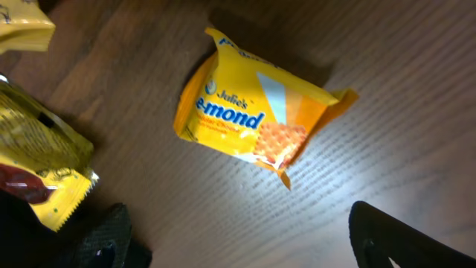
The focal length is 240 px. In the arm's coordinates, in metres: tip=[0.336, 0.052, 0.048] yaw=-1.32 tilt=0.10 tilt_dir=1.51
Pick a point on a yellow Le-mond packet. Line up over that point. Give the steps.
Yellow Le-mond packet: at (253, 112)
Going straight down, the gripper lands at: (245, 152)
Error right in the image ≈ 0.005 m
Error up in the image ≈ 0.034 m
Image right, in the arm's axes = (cos(yaw), sin(yaw)) = (cos(-1.32), sin(-1.32)) = (0.248, -0.969)
Image up, in the arm's axes = (-sin(yaw), cos(yaw)) = (0.969, 0.248)
Move = error right · image right + error up · image up = 0.005 · (0.248, -0.969) + 0.034 · (0.969, 0.248) = (0.034, 0.004) m
Goal = tip + move = (0.336, 0.052) + (0.034, 0.004) = (0.370, 0.056) m
Length of the move = √(0.034² + 0.004²) = 0.034 m
Lined up before the move (within 0.02 m)? 0.034 ≥ 0.02, so no
